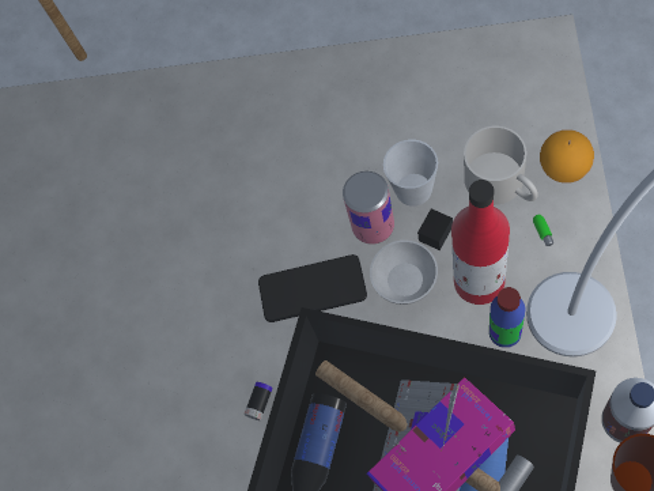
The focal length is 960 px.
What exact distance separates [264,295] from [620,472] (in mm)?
569

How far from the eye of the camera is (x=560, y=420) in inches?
52.13

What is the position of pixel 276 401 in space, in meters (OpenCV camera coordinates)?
(-0.066, 0.206, 1.271)

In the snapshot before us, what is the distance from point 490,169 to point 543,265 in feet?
0.58

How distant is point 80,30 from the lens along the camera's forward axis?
2498 millimetres

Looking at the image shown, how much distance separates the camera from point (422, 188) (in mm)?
1415

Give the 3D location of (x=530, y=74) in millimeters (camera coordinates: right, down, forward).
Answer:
(329, -276, 1551)

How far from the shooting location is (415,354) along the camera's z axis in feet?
4.42

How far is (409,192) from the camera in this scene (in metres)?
1.42

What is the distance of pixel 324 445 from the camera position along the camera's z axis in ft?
4.30

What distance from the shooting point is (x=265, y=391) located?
1.38 m

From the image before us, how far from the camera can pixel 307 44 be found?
2.39m
